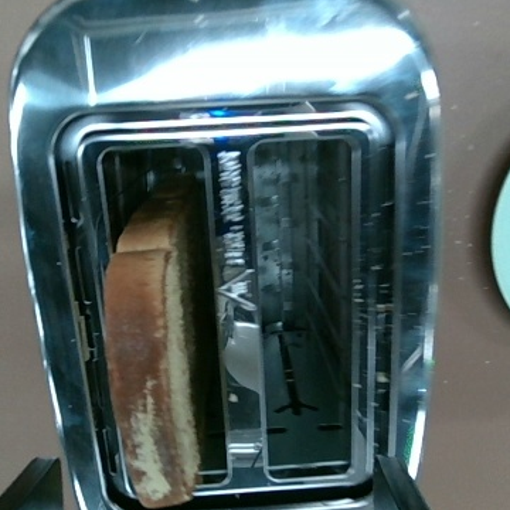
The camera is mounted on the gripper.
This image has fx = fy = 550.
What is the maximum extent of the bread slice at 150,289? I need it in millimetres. 116
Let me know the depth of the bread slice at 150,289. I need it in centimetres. 17.2
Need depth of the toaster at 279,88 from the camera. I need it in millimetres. 182
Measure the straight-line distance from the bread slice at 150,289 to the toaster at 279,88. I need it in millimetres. 79
